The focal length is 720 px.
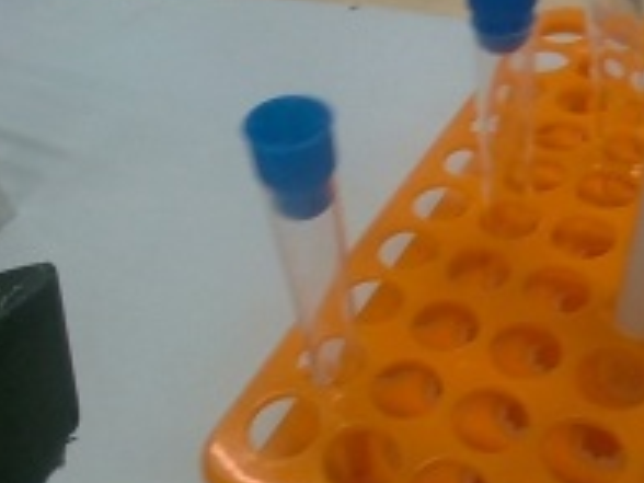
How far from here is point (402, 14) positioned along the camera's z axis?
1.418 ft

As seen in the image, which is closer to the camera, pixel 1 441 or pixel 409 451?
pixel 1 441

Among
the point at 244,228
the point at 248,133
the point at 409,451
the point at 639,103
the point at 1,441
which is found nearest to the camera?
the point at 1,441

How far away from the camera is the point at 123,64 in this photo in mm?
450

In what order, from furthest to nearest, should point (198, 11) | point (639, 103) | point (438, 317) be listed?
point (198, 11)
point (639, 103)
point (438, 317)

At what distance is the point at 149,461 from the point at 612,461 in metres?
0.147

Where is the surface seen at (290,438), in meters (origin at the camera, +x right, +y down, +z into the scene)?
(-0.007, 0.049, 0.174)

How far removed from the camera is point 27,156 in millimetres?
391

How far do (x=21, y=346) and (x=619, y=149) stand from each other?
0.665 ft

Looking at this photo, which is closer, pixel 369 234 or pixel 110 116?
pixel 369 234

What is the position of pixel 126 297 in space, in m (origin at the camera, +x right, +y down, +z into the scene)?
(-0.079, 0.023, 0.295)

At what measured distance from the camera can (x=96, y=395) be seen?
258mm

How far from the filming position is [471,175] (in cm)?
23.2

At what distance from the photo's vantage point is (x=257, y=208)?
0.321 meters

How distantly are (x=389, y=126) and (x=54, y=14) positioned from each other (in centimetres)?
30.2

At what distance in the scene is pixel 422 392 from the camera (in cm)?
17.6

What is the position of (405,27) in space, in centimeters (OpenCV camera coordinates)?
(4.9, -12.2, 42.0)

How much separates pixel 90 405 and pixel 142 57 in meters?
0.262

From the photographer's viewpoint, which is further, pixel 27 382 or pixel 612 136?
pixel 612 136

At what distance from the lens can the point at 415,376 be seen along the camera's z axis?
0.590 feet

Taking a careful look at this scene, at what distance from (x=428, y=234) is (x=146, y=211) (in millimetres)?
165

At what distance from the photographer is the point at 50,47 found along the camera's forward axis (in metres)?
0.487

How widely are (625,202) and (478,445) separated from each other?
9.5 cm
